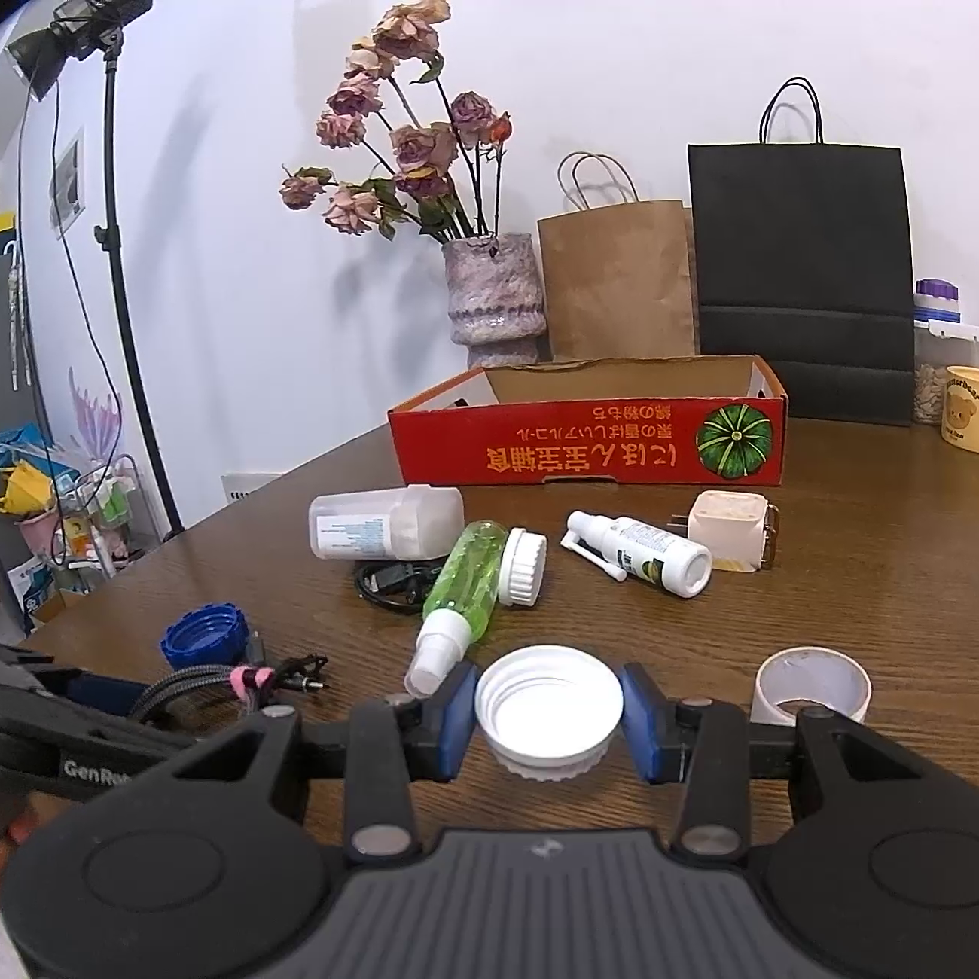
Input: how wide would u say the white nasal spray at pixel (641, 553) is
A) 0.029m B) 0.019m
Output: A
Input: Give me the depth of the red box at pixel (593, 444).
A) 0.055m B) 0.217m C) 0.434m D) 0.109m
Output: C
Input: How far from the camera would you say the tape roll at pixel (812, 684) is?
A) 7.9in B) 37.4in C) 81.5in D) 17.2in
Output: A
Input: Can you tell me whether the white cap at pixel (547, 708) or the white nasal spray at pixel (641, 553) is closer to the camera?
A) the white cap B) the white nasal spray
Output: A
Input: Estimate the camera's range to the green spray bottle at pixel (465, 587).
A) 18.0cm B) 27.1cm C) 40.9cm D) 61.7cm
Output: B
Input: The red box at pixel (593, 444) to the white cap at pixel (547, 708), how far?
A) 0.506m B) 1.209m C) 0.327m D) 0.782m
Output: C
